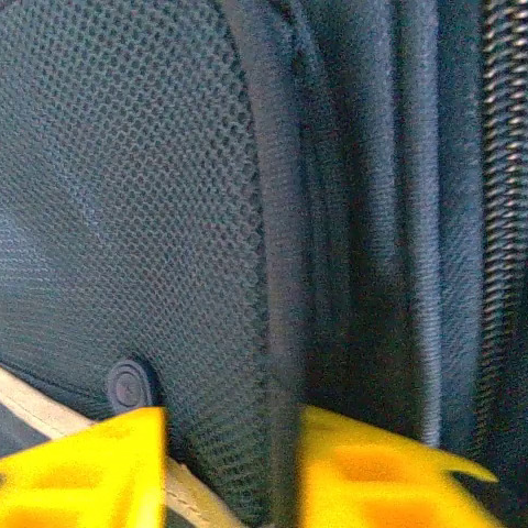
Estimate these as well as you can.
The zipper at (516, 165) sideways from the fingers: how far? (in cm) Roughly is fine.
5 centimetres right

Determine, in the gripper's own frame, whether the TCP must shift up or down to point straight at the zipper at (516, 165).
up

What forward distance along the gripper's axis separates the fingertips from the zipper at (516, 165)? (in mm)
7 millimetres

